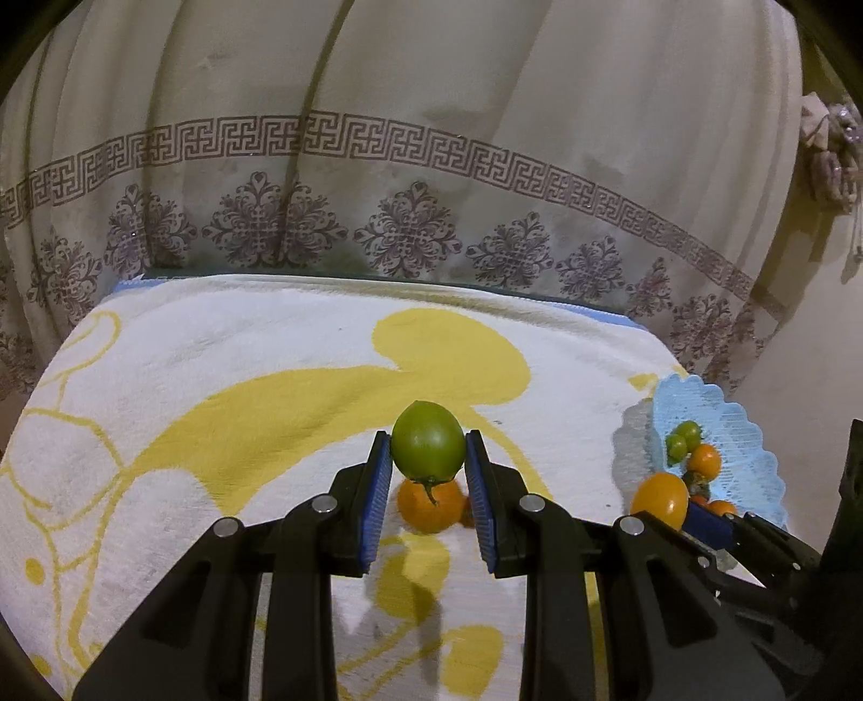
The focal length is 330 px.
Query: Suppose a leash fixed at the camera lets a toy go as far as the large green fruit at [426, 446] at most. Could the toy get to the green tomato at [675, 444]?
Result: no
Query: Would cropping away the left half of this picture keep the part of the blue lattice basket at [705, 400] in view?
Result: yes
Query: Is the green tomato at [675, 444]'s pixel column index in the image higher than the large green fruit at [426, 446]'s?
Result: yes
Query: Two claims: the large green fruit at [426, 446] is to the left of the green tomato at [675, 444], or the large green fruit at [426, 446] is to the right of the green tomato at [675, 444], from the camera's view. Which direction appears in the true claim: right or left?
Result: left
